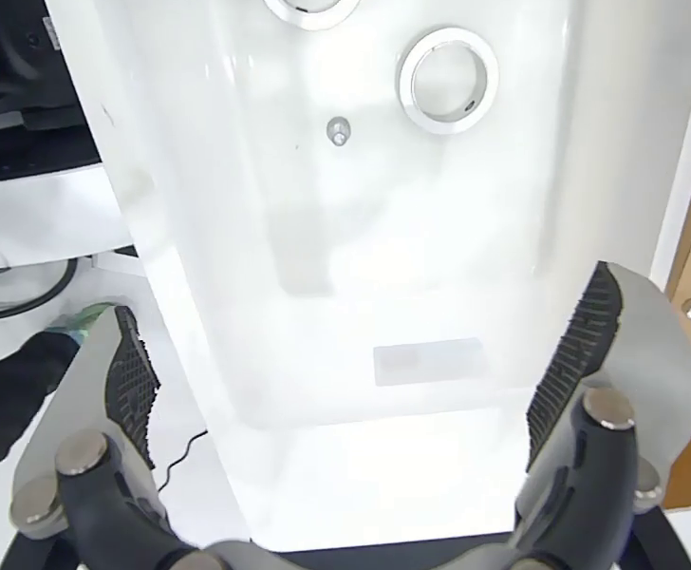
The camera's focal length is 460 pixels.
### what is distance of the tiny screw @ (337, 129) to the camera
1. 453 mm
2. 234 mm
2. 234 mm

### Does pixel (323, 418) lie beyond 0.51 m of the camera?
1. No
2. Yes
1. No

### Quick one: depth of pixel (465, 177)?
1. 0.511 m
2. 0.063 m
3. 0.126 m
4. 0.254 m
4. 0.254 m

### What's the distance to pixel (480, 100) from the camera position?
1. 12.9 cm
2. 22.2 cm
2. 22.2 cm

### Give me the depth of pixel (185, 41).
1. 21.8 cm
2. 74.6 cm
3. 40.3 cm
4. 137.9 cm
1. 21.8 cm

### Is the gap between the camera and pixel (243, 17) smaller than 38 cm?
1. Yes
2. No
1. Yes

